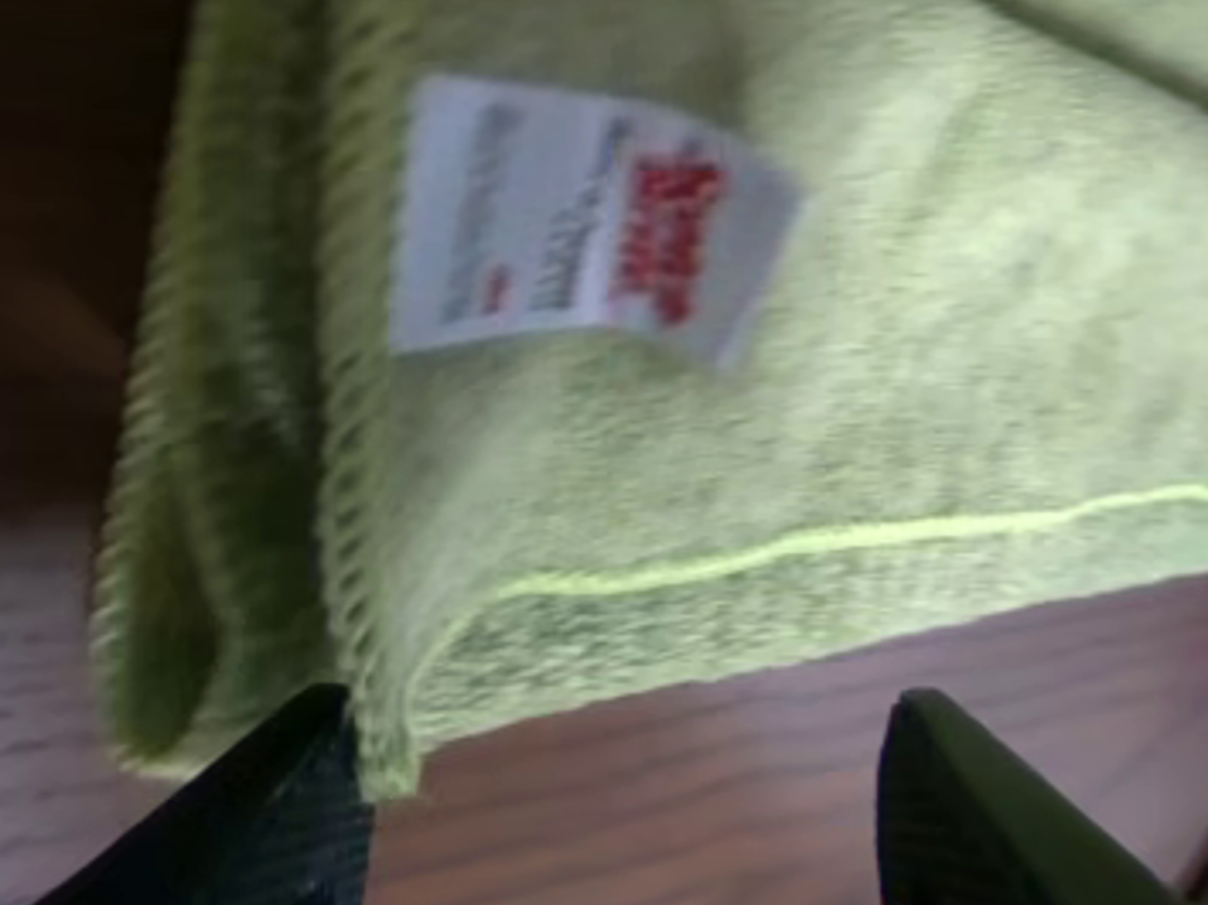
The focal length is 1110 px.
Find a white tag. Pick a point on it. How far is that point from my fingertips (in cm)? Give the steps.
Where the fingertips would meet: at (603, 743), depth: about 9.5 cm
White tag: at (595, 213), depth: about 10.6 cm
Forward = object depth - fingertip depth = 10.6 - 9.5 = 1.1 cm
Right of the fingertips: about -0.1 cm
Down from the fingertips: about -4.7 cm
Total distance = sqrt(forward^2 + right^2 + down^2) = sqrt(1.1^2 + (-0.1)^2 + (-4.7)^2) = 4.8 cm
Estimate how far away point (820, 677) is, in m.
0.189
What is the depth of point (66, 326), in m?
0.095
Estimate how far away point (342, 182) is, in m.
0.089
